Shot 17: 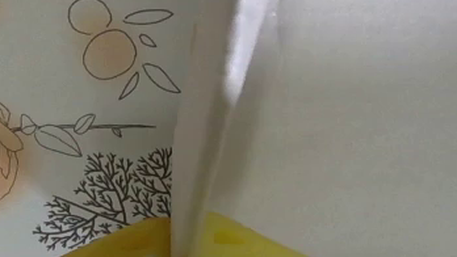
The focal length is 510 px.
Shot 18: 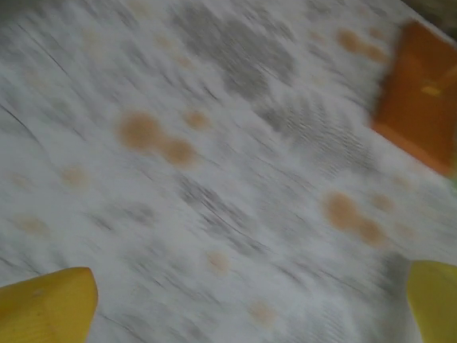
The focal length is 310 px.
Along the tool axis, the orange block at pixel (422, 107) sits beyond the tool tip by 13 inches.
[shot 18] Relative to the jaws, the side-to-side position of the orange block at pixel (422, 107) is 9 inches right.
